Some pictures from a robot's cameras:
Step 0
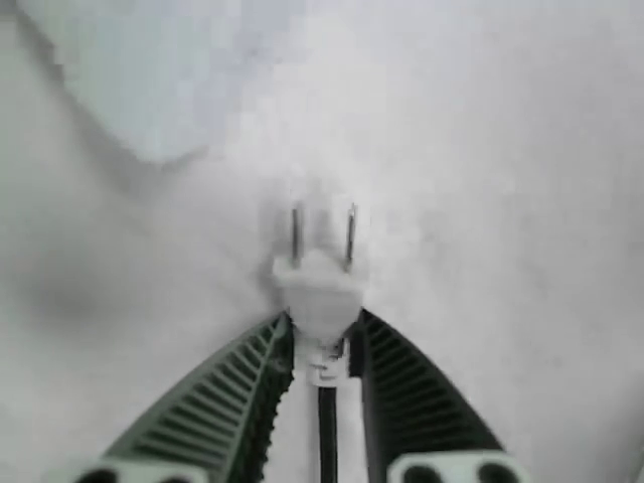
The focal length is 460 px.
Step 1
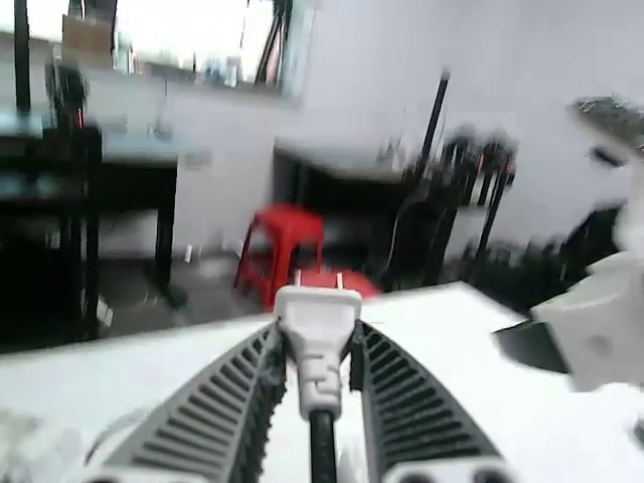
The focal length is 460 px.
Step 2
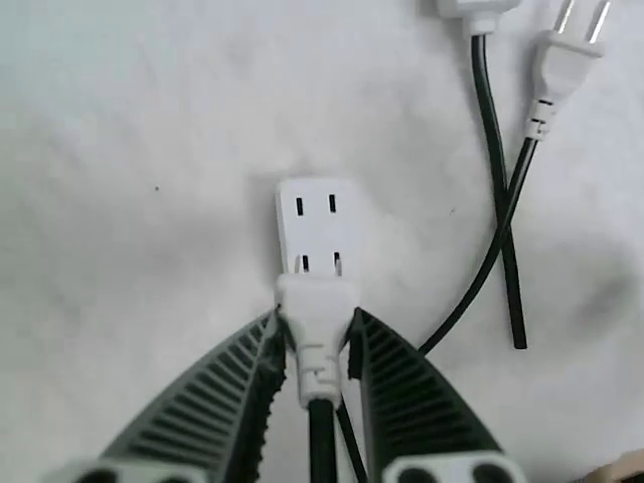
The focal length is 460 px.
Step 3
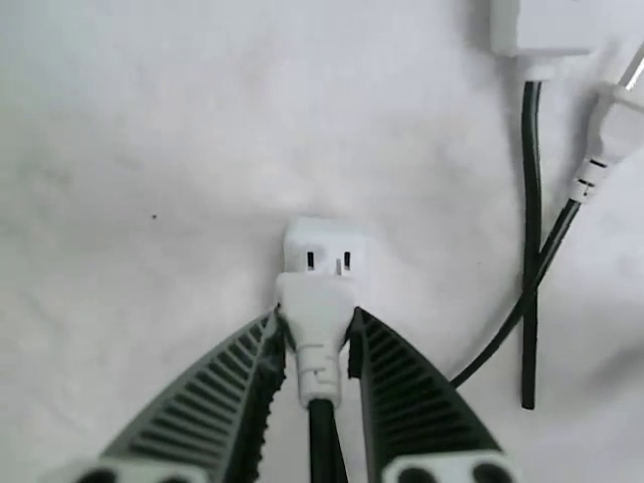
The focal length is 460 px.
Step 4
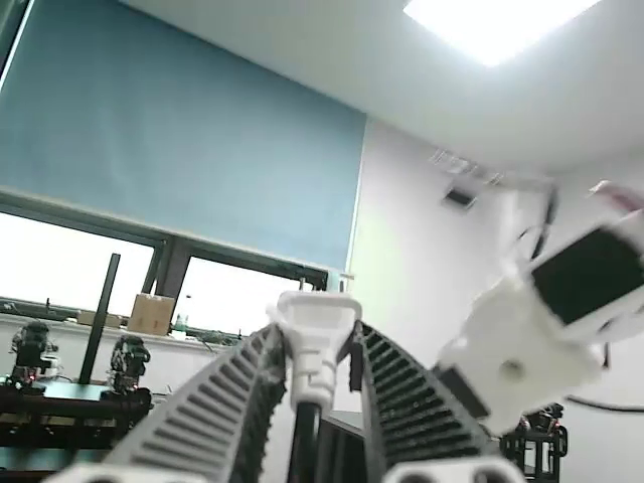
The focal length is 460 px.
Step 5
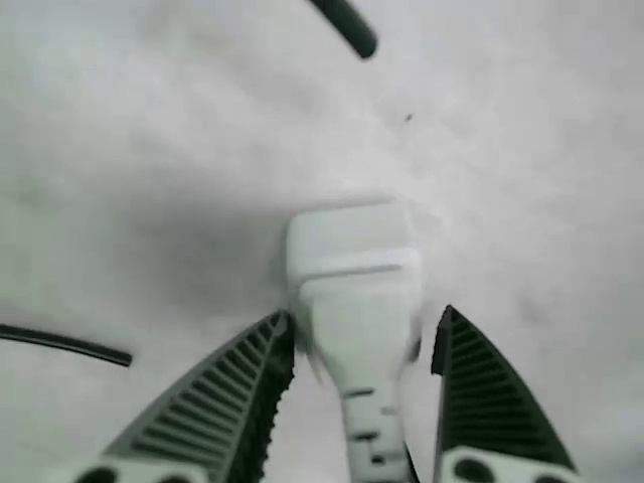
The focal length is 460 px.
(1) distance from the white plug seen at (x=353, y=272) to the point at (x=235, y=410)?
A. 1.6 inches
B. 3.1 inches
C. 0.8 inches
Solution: A. 1.6 inches
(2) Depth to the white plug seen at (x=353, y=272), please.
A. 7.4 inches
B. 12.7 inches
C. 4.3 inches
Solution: C. 4.3 inches
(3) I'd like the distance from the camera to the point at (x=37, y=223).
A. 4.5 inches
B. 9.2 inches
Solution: A. 4.5 inches
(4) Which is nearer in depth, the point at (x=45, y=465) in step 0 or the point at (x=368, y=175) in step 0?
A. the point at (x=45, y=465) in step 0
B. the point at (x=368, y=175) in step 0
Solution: B. the point at (x=368, y=175) in step 0
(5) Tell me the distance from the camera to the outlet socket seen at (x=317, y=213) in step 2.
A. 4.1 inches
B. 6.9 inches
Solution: B. 6.9 inches
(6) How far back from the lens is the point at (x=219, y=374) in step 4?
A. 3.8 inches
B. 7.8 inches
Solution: A. 3.8 inches
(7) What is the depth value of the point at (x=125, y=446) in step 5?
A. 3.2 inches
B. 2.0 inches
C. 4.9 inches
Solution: A. 3.2 inches
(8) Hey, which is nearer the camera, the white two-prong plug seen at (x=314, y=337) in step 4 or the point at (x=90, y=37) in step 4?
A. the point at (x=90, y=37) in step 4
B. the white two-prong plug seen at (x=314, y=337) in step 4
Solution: B. the white two-prong plug seen at (x=314, y=337) in step 4
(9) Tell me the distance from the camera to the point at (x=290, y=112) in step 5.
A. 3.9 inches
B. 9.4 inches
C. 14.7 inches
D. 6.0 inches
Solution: A. 3.9 inches
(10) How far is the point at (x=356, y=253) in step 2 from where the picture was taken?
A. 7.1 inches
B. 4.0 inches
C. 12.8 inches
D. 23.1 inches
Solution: A. 7.1 inches
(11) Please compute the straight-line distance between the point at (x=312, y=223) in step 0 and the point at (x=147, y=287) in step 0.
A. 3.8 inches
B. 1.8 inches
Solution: B. 1.8 inches
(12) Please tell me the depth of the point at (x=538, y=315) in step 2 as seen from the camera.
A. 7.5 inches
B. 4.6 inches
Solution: A. 7.5 inches
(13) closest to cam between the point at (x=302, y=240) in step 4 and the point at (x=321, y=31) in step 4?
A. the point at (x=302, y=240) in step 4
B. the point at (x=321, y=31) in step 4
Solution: B. the point at (x=321, y=31) in step 4
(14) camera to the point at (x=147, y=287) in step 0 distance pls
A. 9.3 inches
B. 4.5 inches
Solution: B. 4.5 inches
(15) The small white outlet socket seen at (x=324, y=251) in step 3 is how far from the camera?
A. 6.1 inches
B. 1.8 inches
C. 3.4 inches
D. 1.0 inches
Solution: A. 6.1 inches
